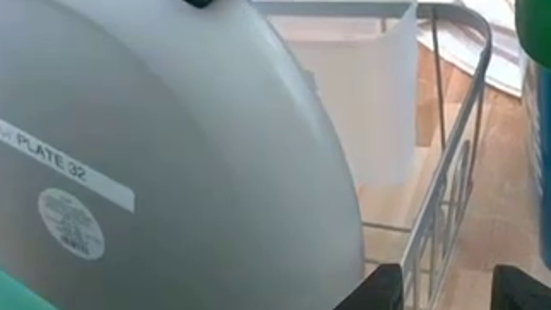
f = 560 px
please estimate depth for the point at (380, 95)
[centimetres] 30.4 cm
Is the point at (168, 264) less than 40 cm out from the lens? yep
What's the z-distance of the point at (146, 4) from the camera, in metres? 0.156 m
